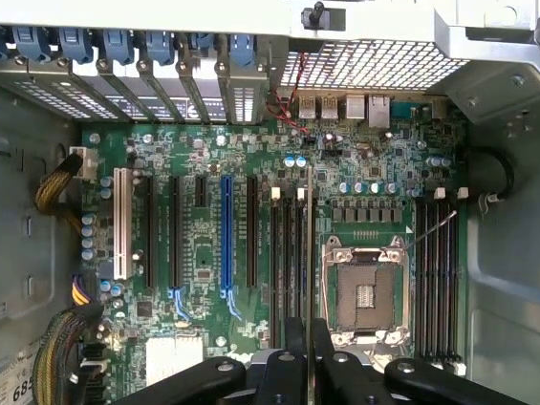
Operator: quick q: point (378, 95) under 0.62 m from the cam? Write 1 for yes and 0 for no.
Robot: 1
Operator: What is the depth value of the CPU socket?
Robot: Approximately 0.314 m.
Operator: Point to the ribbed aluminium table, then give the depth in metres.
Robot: I don't see any ribbed aluminium table in this image.
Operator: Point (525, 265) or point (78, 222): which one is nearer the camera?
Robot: Point (525, 265).
